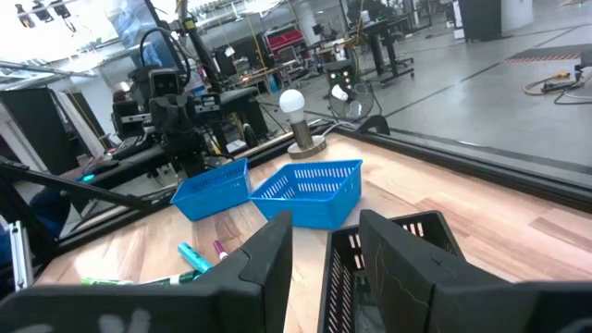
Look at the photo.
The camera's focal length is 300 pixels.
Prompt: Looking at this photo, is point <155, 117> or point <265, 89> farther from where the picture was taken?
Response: point <265, 89>

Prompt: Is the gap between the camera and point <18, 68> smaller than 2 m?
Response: no

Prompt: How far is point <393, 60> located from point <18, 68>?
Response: 4.89 m

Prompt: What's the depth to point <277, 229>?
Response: 0.09 m

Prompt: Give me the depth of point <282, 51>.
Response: 4.38 m

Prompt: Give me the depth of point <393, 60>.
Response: 4.36 m

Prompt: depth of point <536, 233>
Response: 0.29 m

